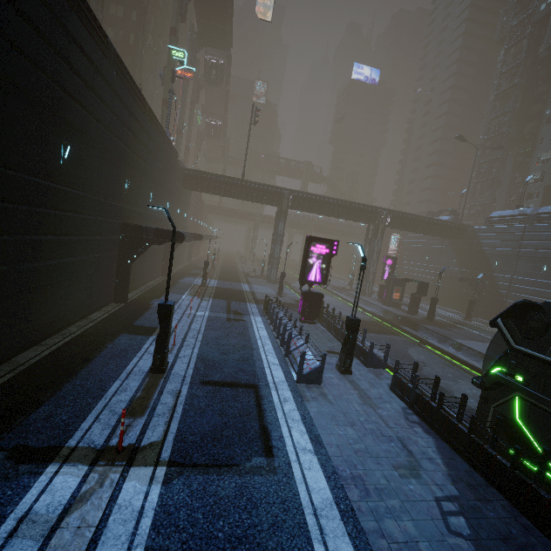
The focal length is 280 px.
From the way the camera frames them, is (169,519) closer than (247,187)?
Yes

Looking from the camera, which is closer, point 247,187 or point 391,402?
point 391,402

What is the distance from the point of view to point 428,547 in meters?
5.16

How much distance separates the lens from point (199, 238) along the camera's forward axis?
28.9 m

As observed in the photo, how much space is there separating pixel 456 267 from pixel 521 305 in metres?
37.8

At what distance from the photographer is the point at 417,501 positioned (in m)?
6.12

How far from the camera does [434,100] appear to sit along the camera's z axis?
239 ft

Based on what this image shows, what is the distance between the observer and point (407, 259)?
52.2 meters

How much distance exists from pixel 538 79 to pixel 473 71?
2606 cm

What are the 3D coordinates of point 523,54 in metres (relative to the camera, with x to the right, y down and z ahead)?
(42.14, -37.55, 47.54)

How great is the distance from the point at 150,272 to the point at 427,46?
101 m

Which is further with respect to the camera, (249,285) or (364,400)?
(249,285)

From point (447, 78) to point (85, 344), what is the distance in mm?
92905

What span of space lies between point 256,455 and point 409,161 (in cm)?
9052

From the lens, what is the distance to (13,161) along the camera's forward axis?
8283 millimetres

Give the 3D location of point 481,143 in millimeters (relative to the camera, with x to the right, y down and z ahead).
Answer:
(41860, -26815, 56754)

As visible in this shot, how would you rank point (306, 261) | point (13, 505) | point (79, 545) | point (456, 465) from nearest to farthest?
point (79, 545), point (13, 505), point (456, 465), point (306, 261)

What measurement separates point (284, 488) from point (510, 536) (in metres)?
4.64

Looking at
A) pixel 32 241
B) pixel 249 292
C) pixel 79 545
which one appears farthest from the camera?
pixel 249 292

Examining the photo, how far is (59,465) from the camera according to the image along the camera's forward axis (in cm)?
558

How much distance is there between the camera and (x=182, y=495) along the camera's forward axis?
5.38 metres

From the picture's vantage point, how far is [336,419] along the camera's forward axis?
8697mm

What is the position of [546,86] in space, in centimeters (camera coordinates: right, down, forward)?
(4447, -3101, 4596)
